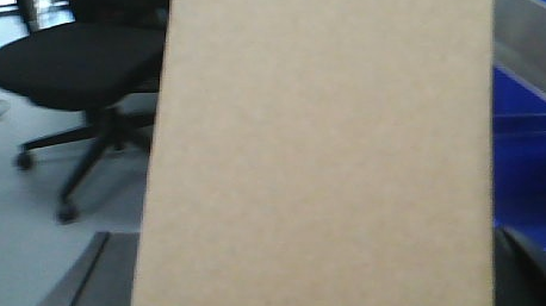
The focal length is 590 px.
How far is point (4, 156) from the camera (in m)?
2.337
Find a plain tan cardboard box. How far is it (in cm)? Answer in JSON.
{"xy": [318, 141], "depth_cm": 7.8}
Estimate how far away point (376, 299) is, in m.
0.073
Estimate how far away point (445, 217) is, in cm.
7.6
